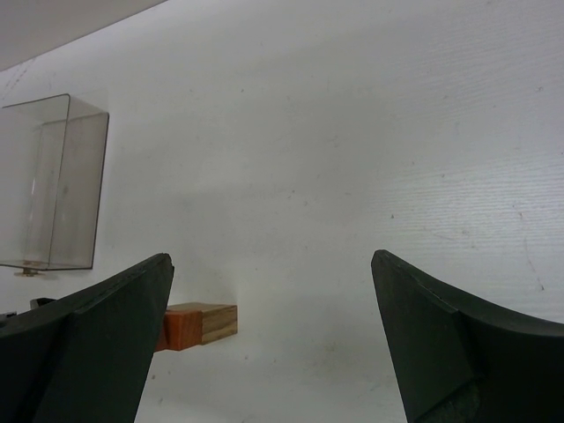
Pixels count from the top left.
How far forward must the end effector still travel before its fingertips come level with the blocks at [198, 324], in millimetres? 42
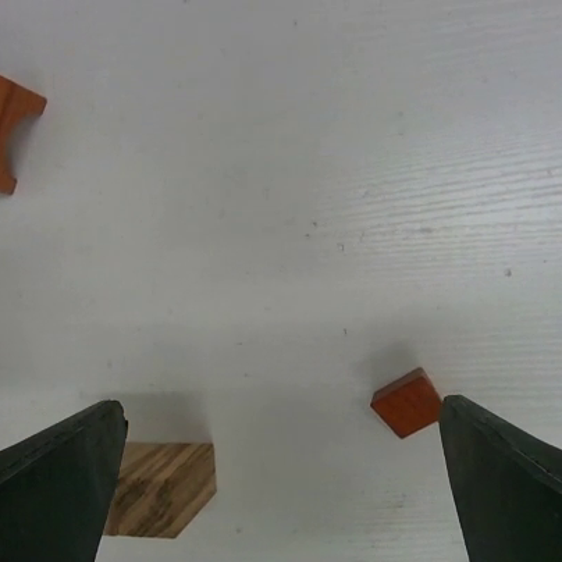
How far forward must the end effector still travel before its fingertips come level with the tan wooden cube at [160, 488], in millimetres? 30
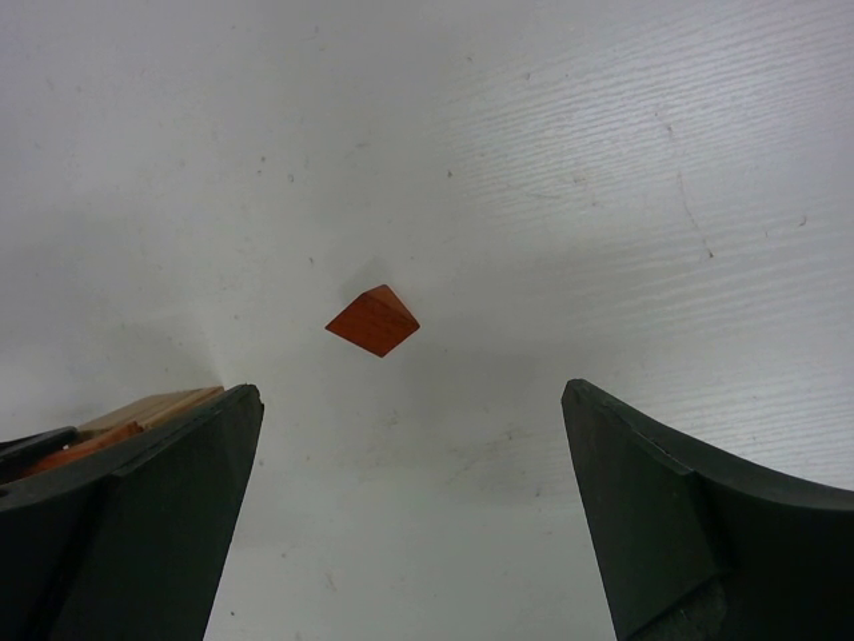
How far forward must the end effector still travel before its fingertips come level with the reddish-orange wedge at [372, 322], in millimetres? 89
